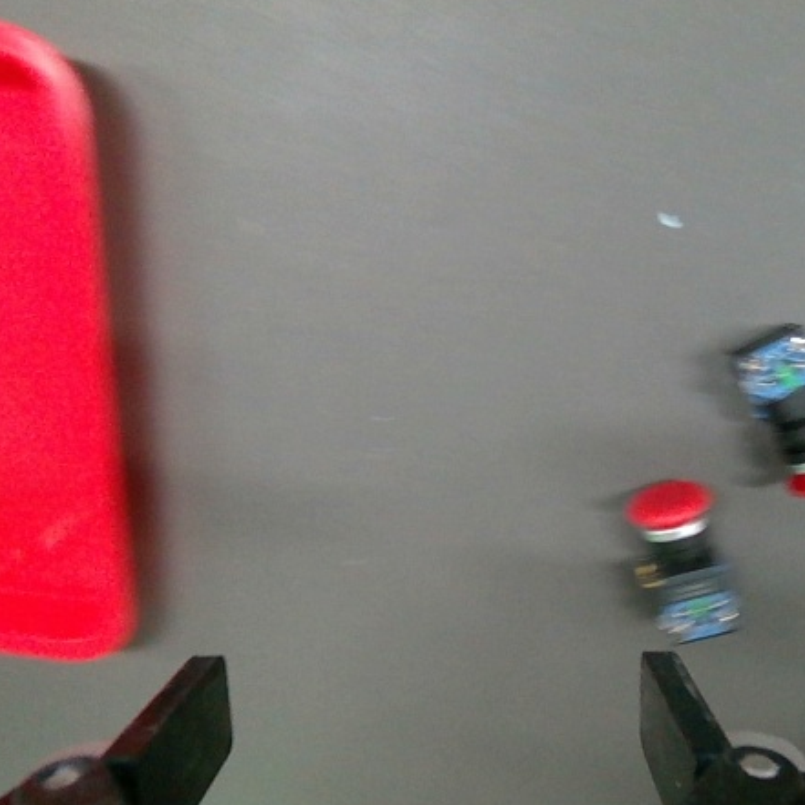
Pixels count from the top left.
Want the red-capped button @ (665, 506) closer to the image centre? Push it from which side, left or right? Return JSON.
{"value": "right"}
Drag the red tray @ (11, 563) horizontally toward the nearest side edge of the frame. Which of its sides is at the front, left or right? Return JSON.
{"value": "left"}
